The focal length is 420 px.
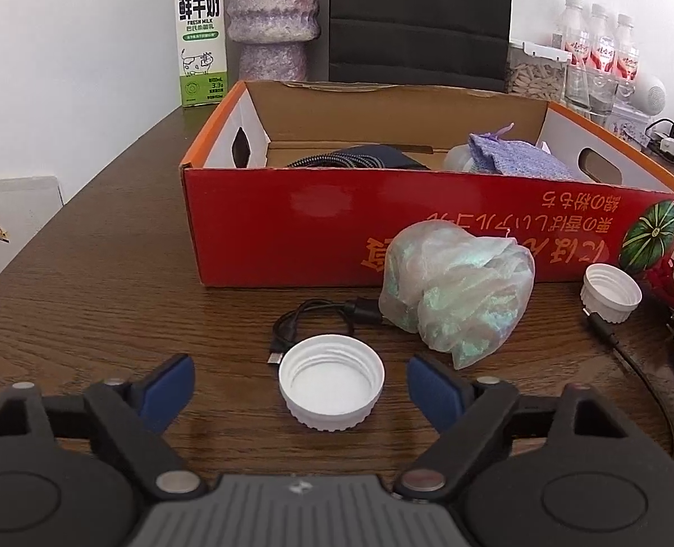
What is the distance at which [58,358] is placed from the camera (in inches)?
6.80

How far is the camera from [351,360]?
0.555 feet

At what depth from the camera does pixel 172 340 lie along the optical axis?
0.630 ft

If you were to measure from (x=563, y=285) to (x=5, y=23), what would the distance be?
98.0cm

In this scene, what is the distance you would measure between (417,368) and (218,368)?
0.094 m

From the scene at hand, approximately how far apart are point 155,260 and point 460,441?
22.3 centimetres

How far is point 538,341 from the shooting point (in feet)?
0.660

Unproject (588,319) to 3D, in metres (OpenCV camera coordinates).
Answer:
(0.145, 0.027, 0.208)

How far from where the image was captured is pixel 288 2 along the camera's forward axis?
46.6cm

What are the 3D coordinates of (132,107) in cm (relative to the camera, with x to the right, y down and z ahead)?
(-37.0, -30.3, 65.8)

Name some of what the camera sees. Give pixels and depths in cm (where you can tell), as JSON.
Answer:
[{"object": "black USB cable", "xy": [305, 323]}, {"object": "white cap", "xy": [331, 381], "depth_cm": 16.2}, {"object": "crumpled iridescent bag", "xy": [457, 290], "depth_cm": 16.2}, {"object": "table", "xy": [92, 285], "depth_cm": 22.2}, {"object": "red cardboard box", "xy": [282, 233], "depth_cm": 20.2}]

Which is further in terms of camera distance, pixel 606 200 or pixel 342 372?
pixel 606 200

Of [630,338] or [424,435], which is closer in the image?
[424,435]

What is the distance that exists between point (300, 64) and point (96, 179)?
1.129ft

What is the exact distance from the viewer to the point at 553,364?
0.617 feet

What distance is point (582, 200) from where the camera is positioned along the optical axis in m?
0.201

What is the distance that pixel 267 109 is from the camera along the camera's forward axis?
0.379m

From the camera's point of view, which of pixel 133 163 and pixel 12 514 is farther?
pixel 133 163
